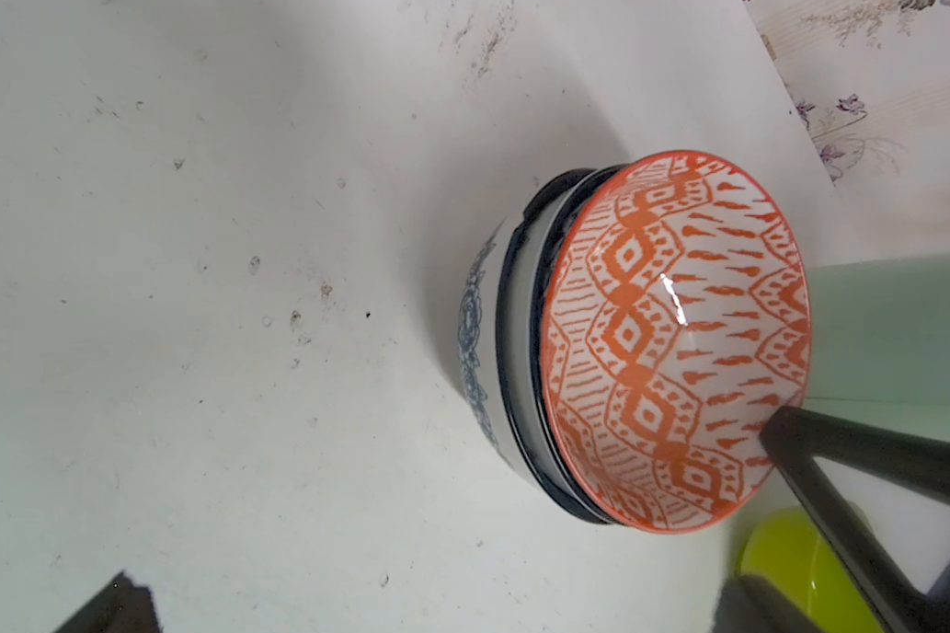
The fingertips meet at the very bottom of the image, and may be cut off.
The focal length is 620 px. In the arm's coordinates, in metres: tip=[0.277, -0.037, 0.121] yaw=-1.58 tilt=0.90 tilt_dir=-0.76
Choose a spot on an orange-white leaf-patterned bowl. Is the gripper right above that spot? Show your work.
Orange-white leaf-patterned bowl: pixel (675, 327)
Going straight down, the gripper lands at: (188, 484)
Gap right in the image ≈ 0.164 m
Gap up in the image ≈ 0.045 m
Image right, in the arm's axes = (cos(yaw), sin(yaw)) = (cos(-1.58), sin(-1.58)) = (-0.009, -1.000)
Image up, in the arm's axes = (-sin(yaw), cos(yaw)) = (1.000, -0.009)
Move = gap right * image right + gap up * image up = 0.164 * (-0.009, -1.000) + 0.045 * (1.000, -0.009) = (0.044, -0.164) m
New position = tip + move = (0.277, -0.037) + (0.044, -0.164) = (0.321, -0.201) m
Length of the move = sqrt(0.044^2 + (-0.164)^2) = 0.170 m
Lined up (within 0.02 m)? 0.170 >= 0.02, so no
